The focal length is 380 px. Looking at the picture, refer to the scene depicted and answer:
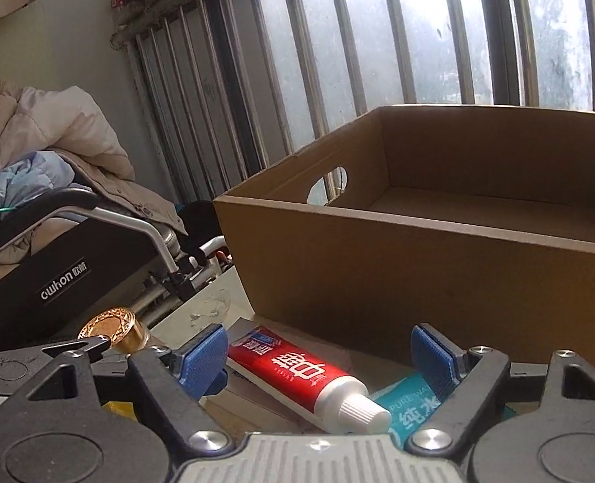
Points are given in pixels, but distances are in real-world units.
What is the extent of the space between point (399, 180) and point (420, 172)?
1.41 inches

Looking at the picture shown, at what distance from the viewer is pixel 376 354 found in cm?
26.9

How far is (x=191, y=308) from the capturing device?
38.1 centimetres

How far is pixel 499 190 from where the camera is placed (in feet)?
1.33

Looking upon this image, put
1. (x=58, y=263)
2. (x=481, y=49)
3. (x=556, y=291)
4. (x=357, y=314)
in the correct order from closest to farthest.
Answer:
(x=556, y=291) < (x=357, y=314) < (x=58, y=263) < (x=481, y=49)

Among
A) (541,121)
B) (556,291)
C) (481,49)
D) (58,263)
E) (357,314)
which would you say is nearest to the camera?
(556,291)

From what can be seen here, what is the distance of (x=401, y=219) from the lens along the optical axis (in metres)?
0.20

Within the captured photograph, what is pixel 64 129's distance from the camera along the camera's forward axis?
55.6 cm

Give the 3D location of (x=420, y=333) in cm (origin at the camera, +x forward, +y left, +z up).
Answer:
(11.3, -3.9, -2.9)

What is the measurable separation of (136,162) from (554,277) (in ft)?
5.68

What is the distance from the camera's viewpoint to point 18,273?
1.462ft

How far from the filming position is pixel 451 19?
55.9 centimetres

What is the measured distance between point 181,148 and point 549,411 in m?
1.52

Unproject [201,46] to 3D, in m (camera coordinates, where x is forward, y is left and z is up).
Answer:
(1.057, 0.309, 0.606)

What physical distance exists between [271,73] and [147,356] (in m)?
0.94

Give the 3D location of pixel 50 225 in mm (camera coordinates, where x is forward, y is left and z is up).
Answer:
(482, 369, 22)

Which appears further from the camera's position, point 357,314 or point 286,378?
point 357,314

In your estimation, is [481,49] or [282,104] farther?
[282,104]

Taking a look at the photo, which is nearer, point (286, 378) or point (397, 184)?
point (286, 378)

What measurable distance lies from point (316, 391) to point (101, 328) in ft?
0.63

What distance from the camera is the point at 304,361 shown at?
0.607ft

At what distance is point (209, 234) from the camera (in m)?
0.94
